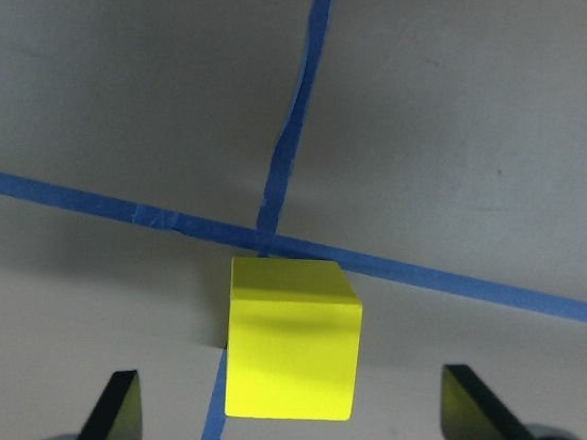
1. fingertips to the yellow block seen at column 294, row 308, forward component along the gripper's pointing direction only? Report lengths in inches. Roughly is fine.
1
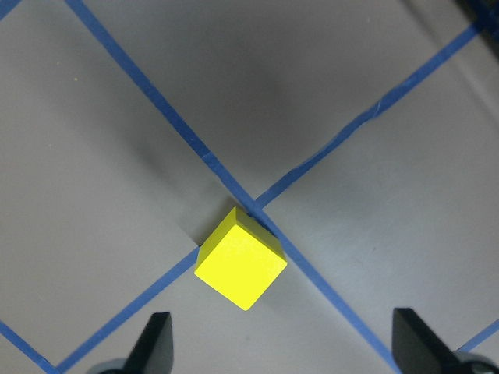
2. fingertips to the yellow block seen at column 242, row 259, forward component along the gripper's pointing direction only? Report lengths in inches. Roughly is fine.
4
